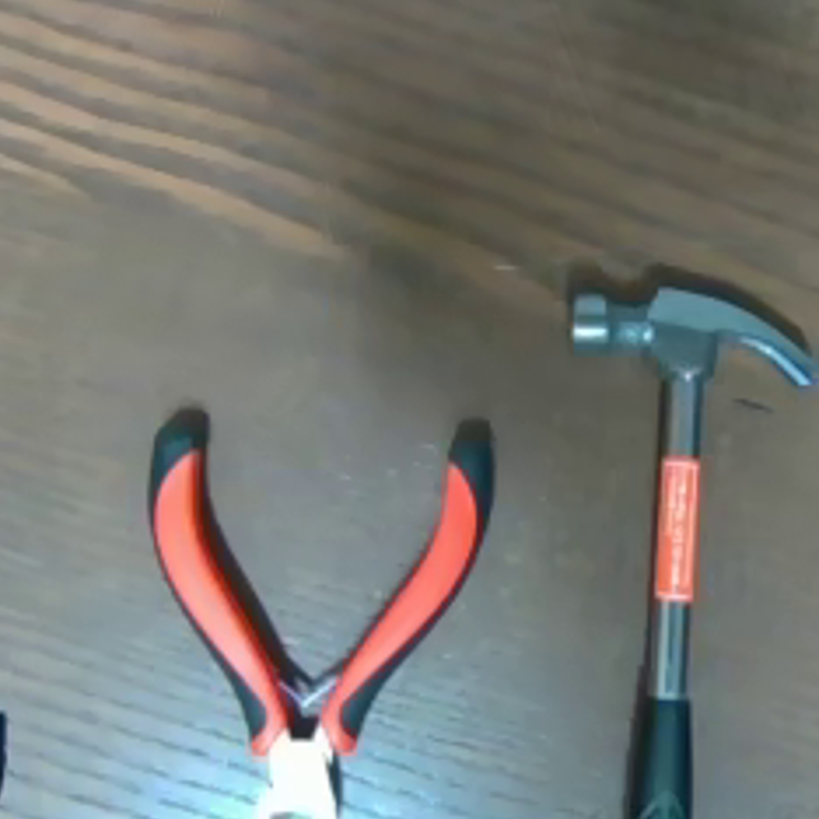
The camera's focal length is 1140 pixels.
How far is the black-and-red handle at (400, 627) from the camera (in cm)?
27.3
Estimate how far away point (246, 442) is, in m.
0.291
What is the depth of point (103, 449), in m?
0.288
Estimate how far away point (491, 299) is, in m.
0.304
